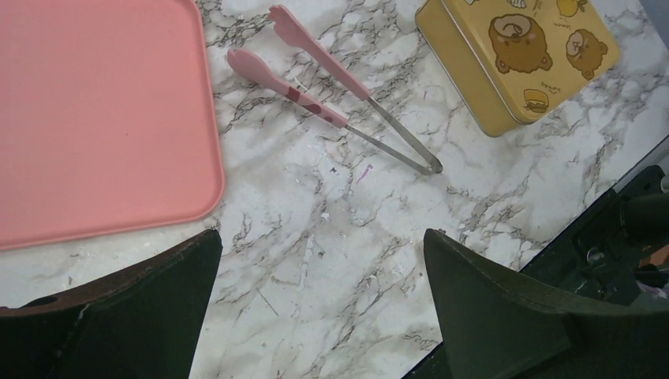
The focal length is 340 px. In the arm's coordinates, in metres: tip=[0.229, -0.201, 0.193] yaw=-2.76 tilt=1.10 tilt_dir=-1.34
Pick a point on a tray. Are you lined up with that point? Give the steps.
Tray: pixel (112, 166)
Going straight down, the gripper lands at: (274, 251)
Offset right in the image ≈ -0.139 m
Offset up in the image ≈ 0.070 m
Image right, in the arm's axes = (cos(yaw), sin(yaw)) = (cos(-2.76), sin(-2.76)) = (-0.928, -0.372)
Image up, in the arm's axes = (-sin(yaw), cos(yaw)) = (0.372, -0.928)
Move = offset right × image right + offset up × image up = -0.139 × (-0.928, -0.372) + 0.070 × (0.372, -0.928) = (0.155, -0.013) m
Goal = tip + move = (0.229, -0.201) + (0.155, -0.013) = (0.384, -0.214) m
Distance to move = √(0.155² + (-0.013)²) = 0.156 m
Lined up (within 0.02 m)? 0.156 ≥ 0.02, so no
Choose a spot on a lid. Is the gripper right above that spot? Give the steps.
Lid: pixel (542, 43)
Going straight down, the gripper lands at: (274, 251)
Offset right in the image ≈ 0.279 m
Offset up in the image ≈ 0.228 m
Image right, in the arm's axes = (cos(yaw), sin(yaw)) = (cos(-2.76), sin(-2.76)) = (-0.928, -0.372)
Image up, in the arm's axes = (-sin(yaw), cos(yaw)) = (0.372, -0.928)
Move = offset right × image right + offset up × image up = 0.279 × (-0.928, -0.372) + 0.228 × (0.372, -0.928) = (-0.174, -0.315) m
Goal = tip + move = (0.229, -0.201) + (-0.174, -0.315) = (0.055, -0.516) m
Distance to move = √((-0.174)² + (-0.315)²) = 0.360 m
Lined up (within 0.02 m)? 0.360 ≥ 0.02, so no
